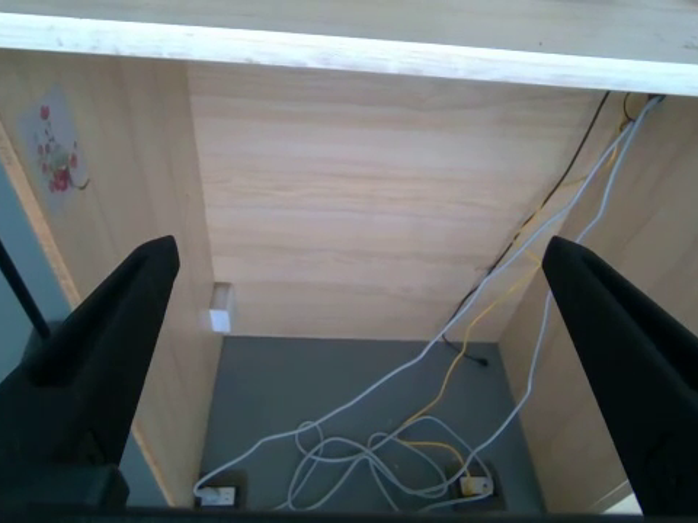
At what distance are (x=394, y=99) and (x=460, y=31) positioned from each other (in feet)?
1.963

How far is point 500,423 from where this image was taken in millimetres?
1184

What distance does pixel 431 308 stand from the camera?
4.047ft

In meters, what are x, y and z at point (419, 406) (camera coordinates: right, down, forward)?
(0.172, 0.353, 1.191)

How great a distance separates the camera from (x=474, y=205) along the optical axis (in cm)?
100.5

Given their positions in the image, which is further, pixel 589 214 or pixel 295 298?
pixel 295 298

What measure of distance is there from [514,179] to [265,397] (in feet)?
2.424

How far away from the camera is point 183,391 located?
82.0 cm

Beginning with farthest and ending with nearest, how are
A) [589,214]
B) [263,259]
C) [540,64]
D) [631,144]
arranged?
[263,259] > [589,214] > [631,144] > [540,64]

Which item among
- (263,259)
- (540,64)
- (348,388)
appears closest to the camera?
(540,64)

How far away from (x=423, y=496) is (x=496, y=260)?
21.37 inches

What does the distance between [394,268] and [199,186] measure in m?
0.466

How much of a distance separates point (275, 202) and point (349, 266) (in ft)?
0.789

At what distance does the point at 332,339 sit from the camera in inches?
50.90

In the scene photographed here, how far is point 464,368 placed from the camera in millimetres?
1272

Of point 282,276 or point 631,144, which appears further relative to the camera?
point 282,276

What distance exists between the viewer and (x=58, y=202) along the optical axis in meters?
0.343

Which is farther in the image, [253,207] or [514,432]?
[514,432]

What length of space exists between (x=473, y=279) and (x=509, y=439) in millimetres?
388

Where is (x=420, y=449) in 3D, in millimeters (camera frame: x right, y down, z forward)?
(166, 434, 1123)

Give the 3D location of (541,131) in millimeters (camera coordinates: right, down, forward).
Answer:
(345, -233, 894)

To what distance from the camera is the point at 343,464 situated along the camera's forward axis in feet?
3.563

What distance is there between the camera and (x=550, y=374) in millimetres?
1082
